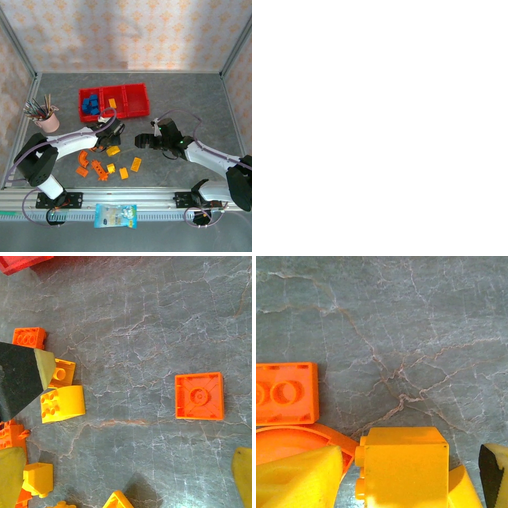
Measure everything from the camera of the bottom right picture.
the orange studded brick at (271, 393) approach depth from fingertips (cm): 2.5
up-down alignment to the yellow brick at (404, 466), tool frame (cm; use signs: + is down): 0.7
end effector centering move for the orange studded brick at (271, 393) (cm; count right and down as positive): [-7.0, -1.5]
